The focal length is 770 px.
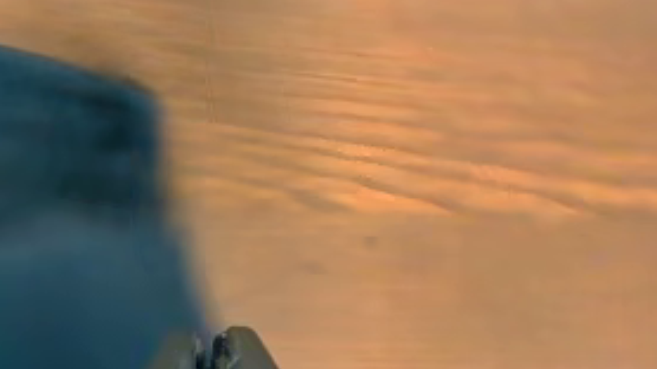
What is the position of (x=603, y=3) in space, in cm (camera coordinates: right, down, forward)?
(20.3, -13.6, 59.7)

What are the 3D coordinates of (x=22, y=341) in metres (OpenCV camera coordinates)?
(-0.153, 0.079, 0.375)

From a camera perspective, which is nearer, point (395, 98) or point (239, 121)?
point (239, 121)

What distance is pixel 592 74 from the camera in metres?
0.575

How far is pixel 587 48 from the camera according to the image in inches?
22.87

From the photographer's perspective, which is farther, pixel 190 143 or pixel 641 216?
pixel 641 216

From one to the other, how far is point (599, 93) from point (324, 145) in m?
0.211

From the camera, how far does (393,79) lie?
0.523 m

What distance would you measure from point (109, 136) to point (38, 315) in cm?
11.7

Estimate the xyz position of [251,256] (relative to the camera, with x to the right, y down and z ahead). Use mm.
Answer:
(-47, 42, 461)

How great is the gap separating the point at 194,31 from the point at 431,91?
0.538 ft

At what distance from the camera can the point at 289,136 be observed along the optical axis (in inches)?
19.25

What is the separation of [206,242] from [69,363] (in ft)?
0.354

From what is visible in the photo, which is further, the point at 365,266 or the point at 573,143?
the point at 573,143

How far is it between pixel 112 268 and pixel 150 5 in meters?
0.175

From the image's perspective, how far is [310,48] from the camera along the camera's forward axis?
0.511 meters

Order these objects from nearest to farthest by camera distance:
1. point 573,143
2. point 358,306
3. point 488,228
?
point 358,306 < point 488,228 < point 573,143

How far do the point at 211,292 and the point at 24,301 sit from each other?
10.8cm

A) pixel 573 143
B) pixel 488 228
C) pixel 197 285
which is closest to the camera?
pixel 197 285

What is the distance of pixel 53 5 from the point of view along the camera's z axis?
46.0cm

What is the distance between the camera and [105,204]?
1.415ft

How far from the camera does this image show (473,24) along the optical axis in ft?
1.822

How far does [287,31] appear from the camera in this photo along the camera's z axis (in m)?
0.508
